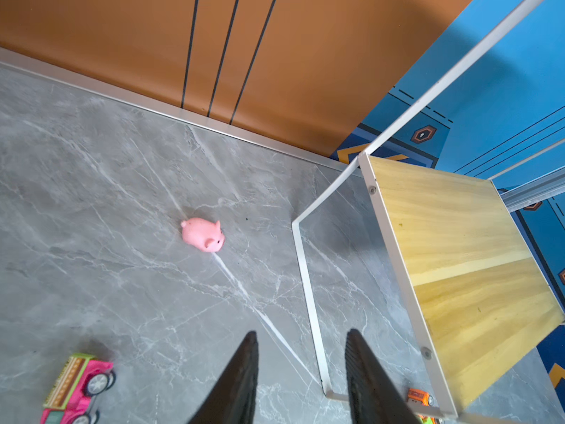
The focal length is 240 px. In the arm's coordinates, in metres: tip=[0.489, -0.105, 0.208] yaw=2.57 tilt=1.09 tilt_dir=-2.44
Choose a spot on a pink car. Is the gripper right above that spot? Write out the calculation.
Pink car: pixel (87, 376)
Going straight down, the gripper lands at: (204, 356)
Offset right in the image ≈ -0.085 m
Offset up in the image ≈ -0.013 m
Image right, in the arm's axes = (cos(yaw), sin(yaw)) = (cos(2.57), sin(2.57)) = (-0.841, 0.541)
Image up, in the arm's axes = (-sin(yaw), cos(yaw)) = (-0.541, -0.841)
Move = offset right × image right + offset up × image up = -0.085 × (-0.841, 0.541) + (-0.013) × (-0.541, -0.841) = (0.079, -0.035) m
Goal = tip + move = (0.489, -0.105) + (0.079, -0.035) = (0.568, -0.140) m
Distance to move = √(0.079² + (-0.035)²) = 0.086 m
Lined up (within 0.02 m)? 0.086 ≥ 0.02, so no
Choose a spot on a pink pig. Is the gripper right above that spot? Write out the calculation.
Pink pig: pixel (203, 234)
Going straight down, the gripper lands at: (204, 356)
Offset right in the image ≈ -0.029 m
Offset up in the image ≈ 0.105 m
Image right, in the arm's axes = (cos(yaw), sin(yaw)) = (cos(2.57), sin(2.57)) = (-0.841, 0.541)
Image up, in the arm's axes = (-sin(yaw), cos(yaw)) = (-0.541, -0.841)
Move = offset right × image right + offset up × image up = -0.029 × (-0.841, 0.541) + 0.105 × (-0.541, -0.841) = (-0.032, -0.104) m
Goal = tip + move = (0.489, -0.105) + (-0.032, -0.104) = (0.457, -0.209) m
Distance to move = √((-0.032)² + (-0.104)²) = 0.109 m
Lined up (within 0.02 m)? 0.109 ≥ 0.02, so no
